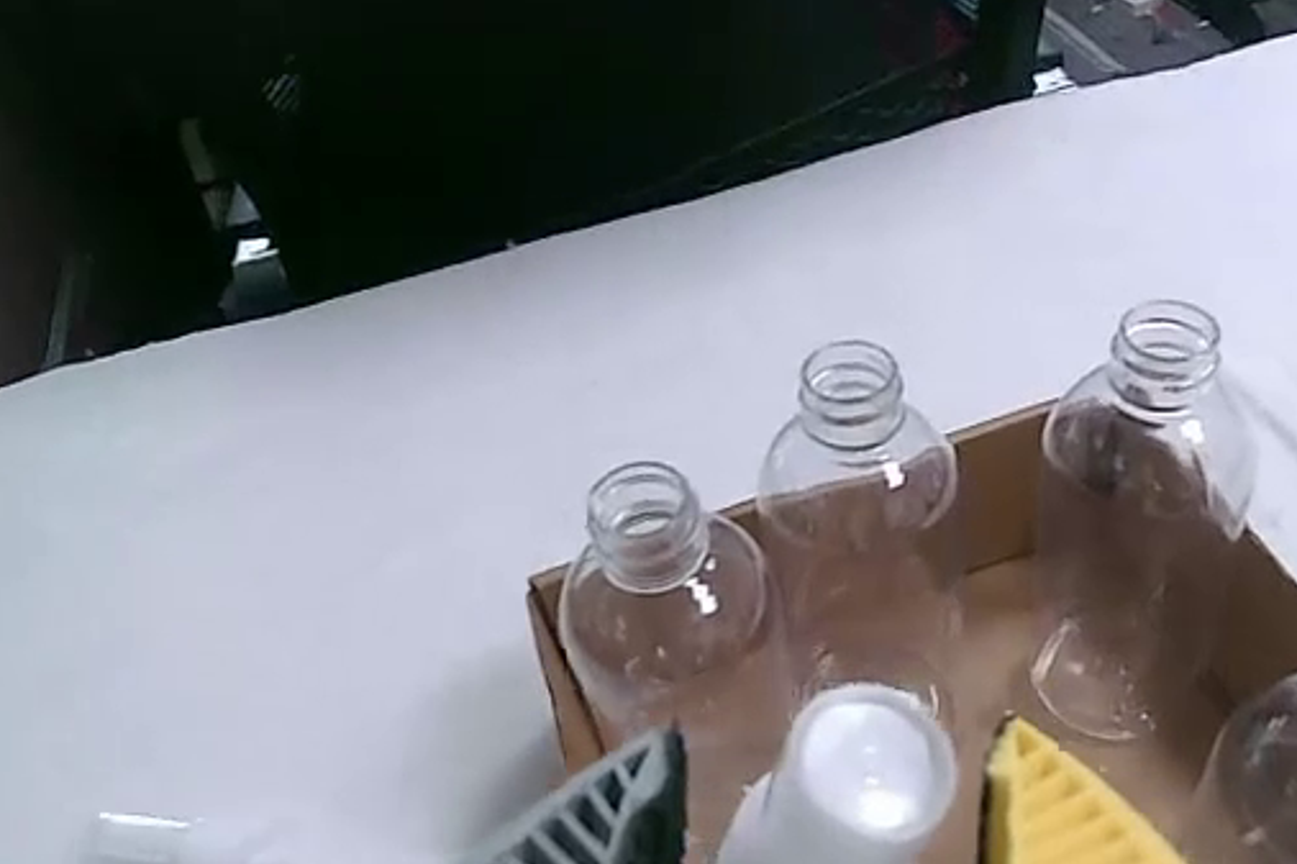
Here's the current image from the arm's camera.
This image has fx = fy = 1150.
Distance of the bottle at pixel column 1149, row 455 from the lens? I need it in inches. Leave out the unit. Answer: 9.1
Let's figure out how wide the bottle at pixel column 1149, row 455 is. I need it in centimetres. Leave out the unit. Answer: 4.3
